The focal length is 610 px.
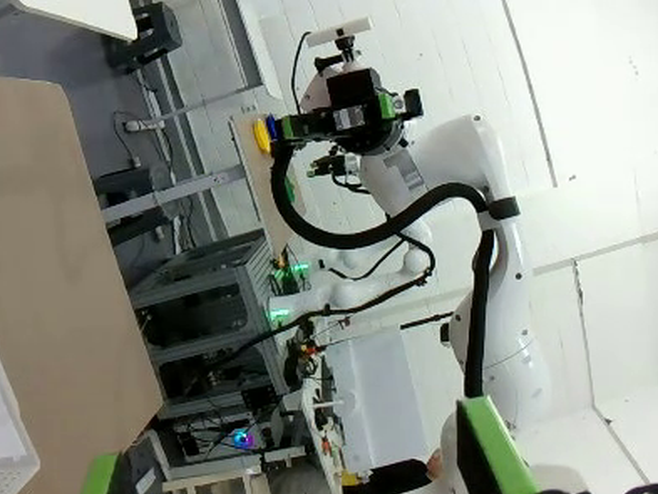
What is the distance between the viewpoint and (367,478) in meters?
2.614

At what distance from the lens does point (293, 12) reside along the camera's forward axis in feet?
13.764

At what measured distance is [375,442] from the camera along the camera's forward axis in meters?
2.603

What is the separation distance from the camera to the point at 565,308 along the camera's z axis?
173.67 inches

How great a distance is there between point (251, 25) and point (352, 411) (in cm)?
215.5

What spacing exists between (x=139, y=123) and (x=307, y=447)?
213.8 centimetres

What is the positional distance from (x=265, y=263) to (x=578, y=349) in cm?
291.2

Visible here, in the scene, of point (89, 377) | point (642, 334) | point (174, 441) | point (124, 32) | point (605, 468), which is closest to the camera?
point (89, 377)

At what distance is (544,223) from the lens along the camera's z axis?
4332 mm

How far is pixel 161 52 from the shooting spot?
11.704ft

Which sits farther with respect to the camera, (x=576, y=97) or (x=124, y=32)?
(x=576, y=97)

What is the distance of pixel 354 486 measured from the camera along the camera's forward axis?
102.67 inches

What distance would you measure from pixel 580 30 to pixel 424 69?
3.977 ft

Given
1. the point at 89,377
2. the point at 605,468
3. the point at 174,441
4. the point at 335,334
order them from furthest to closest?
the point at 605,468 > the point at 335,334 > the point at 174,441 > the point at 89,377

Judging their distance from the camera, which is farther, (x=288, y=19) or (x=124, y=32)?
(x=288, y=19)

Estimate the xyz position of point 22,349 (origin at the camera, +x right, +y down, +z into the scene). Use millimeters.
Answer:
(-379, 127, 681)

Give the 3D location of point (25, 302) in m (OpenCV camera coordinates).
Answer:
(-0.392, 0.071, 0.719)

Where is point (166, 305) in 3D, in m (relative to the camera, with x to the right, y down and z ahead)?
(-0.731, 0.264, 2.665)

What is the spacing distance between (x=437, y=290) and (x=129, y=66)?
2.626m

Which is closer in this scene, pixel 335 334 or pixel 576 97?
pixel 335 334

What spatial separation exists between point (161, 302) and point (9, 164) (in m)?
1.755

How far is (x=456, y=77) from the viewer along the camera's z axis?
418.7 centimetres

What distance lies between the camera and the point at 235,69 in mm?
4245
